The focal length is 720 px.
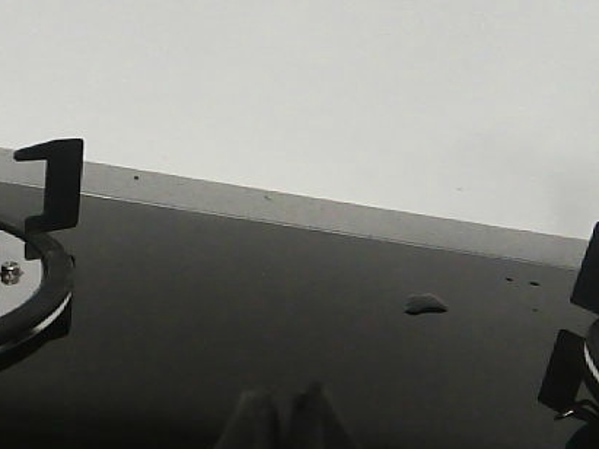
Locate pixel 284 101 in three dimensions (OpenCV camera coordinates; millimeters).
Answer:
(-11, -94, 548)

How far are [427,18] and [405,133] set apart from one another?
3.38 inches

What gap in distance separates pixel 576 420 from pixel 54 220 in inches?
10.66

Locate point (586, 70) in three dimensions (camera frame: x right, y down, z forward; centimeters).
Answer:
(21.8, -11.7, 55.7)

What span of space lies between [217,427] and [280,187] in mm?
323

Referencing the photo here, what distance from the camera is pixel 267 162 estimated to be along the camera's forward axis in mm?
563

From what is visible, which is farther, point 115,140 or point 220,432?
point 115,140

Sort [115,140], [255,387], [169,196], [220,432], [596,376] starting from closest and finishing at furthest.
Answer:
[220,432] → [255,387] → [596,376] → [169,196] → [115,140]

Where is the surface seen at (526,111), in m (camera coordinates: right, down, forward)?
(0.176, -0.087, 0.563)

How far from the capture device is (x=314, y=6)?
527 mm

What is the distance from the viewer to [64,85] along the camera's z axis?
53.2cm

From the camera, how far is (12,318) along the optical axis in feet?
0.988

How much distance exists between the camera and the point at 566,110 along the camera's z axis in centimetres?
56.5

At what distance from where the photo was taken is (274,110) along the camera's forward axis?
1.802 feet

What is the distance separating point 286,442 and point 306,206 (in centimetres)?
29.8

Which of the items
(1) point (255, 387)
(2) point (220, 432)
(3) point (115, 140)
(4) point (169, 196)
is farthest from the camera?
(3) point (115, 140)

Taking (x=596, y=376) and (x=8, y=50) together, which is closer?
(x=596, y=376)

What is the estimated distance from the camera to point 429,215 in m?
0.585

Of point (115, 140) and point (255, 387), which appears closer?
point (255, 387)

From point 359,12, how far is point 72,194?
262 millimetres

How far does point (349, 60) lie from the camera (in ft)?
1.775

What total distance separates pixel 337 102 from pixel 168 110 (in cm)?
12.8

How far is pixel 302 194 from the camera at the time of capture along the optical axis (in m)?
0.574
